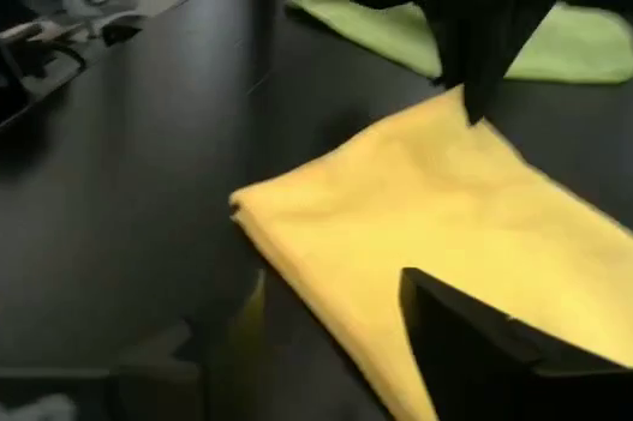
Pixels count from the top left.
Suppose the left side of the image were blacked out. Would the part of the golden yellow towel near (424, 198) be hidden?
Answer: No
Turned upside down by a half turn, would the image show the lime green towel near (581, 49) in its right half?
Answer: No
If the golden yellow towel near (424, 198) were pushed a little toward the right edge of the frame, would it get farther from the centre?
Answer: Yes
